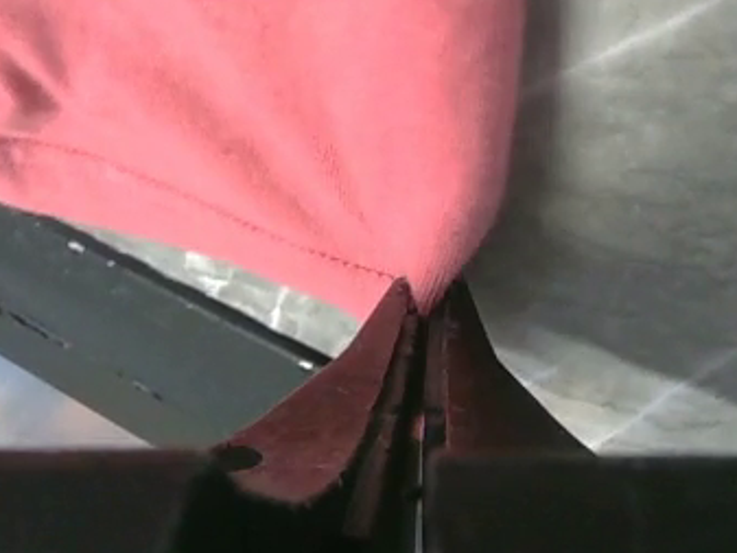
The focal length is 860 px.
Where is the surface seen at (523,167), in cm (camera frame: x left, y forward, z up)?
(-2.2, 12.1, 1.6)

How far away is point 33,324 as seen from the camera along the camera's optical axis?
31.3cm

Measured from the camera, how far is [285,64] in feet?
0.409

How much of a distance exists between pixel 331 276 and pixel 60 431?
29.1 cm

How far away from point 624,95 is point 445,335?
0.038 metres

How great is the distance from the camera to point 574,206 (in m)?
0.121

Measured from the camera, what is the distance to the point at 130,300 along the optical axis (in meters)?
0.250

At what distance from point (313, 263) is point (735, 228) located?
0.079 metres

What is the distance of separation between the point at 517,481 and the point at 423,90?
0.080m

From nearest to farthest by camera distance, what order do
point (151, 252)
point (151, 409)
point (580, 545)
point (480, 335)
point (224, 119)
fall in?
point (580, 545), point (480, 335), point (224, 119), point (151, 252), point (151, 409)

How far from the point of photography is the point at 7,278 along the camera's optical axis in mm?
298

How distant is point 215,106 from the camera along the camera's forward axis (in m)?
0.143

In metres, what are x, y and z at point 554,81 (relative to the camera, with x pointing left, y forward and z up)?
(-0.024, 0.107, 0.025)

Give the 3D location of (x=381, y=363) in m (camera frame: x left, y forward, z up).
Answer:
(-0.002, 0.102, -0.010)

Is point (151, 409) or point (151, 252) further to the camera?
point (151, 409)

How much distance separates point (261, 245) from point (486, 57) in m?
0.077

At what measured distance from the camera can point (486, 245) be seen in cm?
14.0

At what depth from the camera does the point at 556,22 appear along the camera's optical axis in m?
0.100

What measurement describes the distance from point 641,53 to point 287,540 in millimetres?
72

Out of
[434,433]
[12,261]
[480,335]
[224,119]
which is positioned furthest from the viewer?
[12,261]

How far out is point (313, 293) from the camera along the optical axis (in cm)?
17.0

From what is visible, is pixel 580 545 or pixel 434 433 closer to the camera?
pixel 580 545

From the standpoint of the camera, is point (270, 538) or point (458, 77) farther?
point (458, 77)
